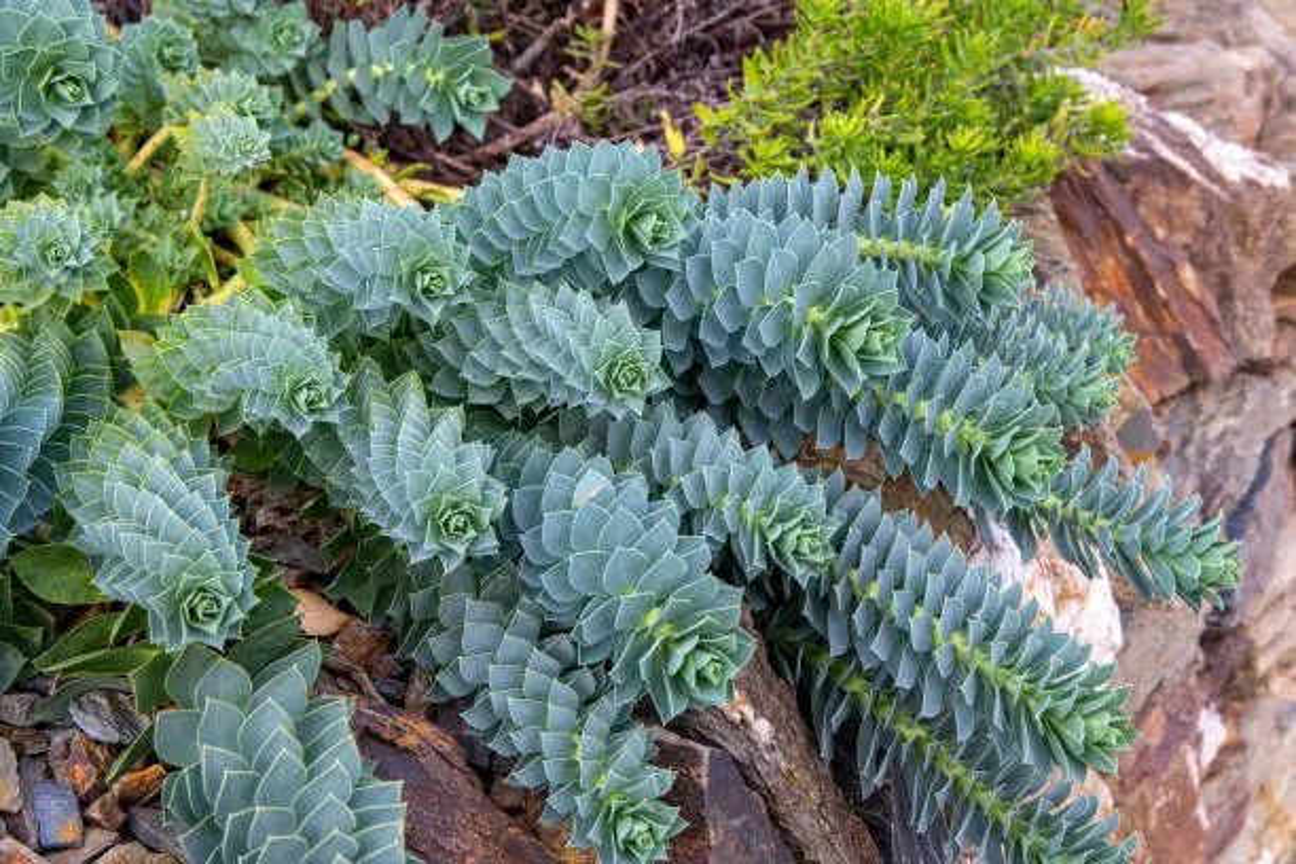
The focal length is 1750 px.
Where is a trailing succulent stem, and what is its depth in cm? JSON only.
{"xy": [1131, 532], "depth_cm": 110.8}
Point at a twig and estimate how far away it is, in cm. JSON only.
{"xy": [517, 136], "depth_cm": 146.1}
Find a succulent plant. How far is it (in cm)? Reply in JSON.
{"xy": [159, 526], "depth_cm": 95.5}
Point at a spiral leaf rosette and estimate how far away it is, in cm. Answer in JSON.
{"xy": [627, 583], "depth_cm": 98.3}
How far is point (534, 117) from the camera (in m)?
1.52
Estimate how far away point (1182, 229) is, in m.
1.73
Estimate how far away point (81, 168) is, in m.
1.21
